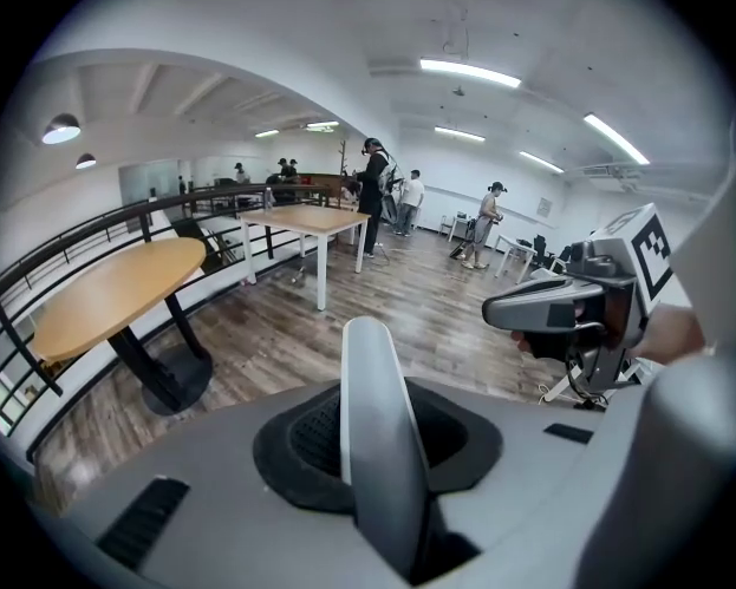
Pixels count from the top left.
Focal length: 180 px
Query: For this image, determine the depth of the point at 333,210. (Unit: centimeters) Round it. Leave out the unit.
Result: 192
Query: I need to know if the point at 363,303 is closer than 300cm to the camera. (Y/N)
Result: Y.
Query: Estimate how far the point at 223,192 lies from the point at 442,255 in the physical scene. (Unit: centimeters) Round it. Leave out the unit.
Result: 381
